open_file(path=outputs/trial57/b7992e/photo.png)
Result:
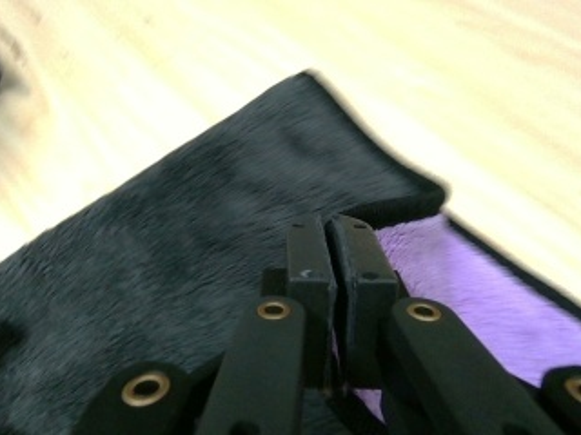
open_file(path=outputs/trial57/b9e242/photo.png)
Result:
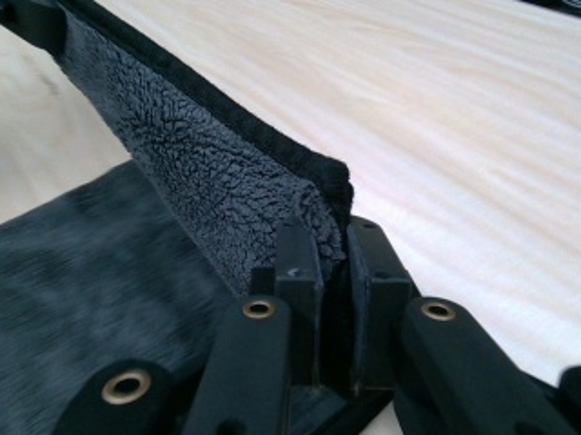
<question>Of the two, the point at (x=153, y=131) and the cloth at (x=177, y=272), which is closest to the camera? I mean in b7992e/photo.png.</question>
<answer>cloth at (x=177, y=272)</answer>
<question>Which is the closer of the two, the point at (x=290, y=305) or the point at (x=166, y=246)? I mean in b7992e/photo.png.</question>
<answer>point at (x=290, y=305)</answer>
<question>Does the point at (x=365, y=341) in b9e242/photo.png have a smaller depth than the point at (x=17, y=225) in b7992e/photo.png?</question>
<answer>yes</answer>
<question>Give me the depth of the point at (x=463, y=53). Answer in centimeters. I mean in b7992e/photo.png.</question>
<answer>23.9</answer>
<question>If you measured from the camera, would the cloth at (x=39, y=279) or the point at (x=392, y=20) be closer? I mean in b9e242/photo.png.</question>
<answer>cloth at (x=39, y=279)</answer>
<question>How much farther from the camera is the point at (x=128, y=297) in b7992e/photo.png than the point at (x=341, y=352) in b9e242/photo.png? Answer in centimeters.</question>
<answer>6.9</answer>
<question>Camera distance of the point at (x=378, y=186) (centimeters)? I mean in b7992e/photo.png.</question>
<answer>17.9</answer>
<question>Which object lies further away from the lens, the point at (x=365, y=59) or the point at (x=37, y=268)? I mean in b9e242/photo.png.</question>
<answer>point at (x=365, y=59)</answer>
